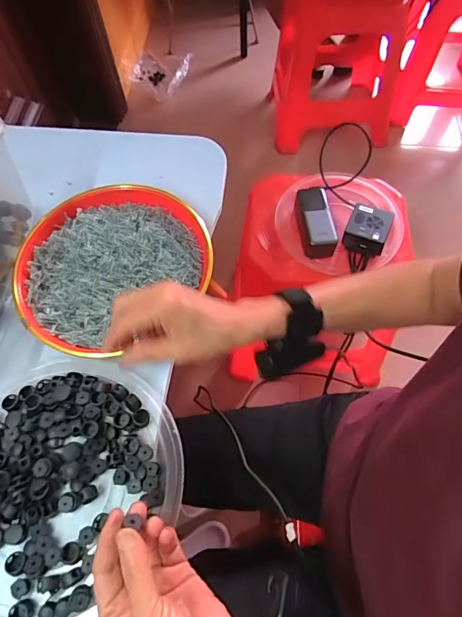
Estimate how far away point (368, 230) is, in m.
0.759
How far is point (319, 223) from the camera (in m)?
0.778
